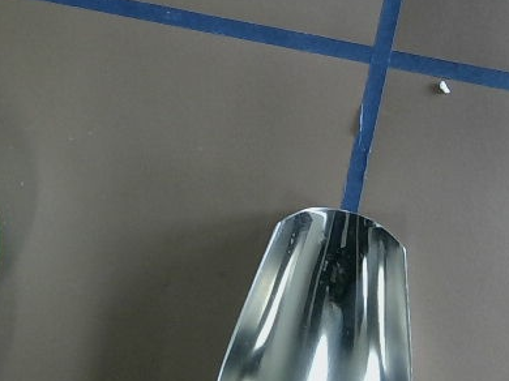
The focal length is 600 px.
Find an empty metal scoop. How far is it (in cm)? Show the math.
Position in the image: (315, 376)
Endpoints: (227, 350), (410, 350)
Apparent span = 410 - 227 = 183 px
True span ≈ 9.7 cm
Depth = focal length * true span / apparent span = 600 * 9.7 / 183 = 31.8 cm
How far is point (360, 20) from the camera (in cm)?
34.2
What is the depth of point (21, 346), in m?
0.34
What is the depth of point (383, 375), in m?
0.32
